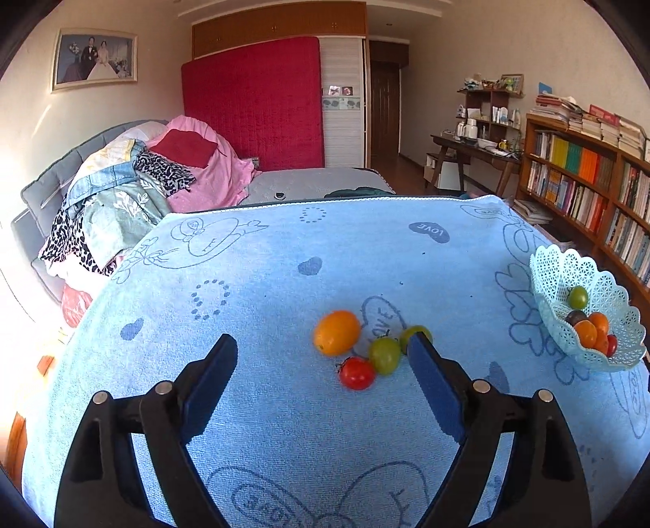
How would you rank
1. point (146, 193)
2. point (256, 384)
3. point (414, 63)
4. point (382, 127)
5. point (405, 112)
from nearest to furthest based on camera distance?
point (256, 384), point (146, 193), point (414, 63), point (405, 112), point (382, 127)

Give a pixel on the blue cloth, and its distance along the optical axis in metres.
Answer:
(284, 406), 0.171 metres

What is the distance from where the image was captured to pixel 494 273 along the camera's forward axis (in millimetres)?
290

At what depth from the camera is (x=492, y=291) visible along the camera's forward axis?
263 mm

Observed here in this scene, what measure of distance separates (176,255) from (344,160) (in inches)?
125.60

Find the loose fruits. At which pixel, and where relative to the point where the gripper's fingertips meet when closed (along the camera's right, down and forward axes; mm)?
(357,374), offset (26, 46, 46)

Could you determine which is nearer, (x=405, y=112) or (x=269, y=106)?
(x=269, y=106)

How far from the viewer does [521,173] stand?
127.4 cm

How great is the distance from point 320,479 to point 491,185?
8.824ft

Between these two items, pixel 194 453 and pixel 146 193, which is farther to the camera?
pixel 146 193

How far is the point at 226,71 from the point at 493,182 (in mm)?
3284

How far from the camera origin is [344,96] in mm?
2719

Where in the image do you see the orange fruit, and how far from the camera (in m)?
(336, 332), 0.200 m

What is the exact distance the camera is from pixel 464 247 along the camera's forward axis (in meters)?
0.34

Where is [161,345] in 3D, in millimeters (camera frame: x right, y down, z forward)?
(-166, 79, 210)

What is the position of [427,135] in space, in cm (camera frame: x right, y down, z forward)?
(170.2, -217.0, 340.8)

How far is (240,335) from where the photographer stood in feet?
0.74

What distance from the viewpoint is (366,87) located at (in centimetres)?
266.2

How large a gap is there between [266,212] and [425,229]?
29.5 centimetres

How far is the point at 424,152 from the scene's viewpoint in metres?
3.63
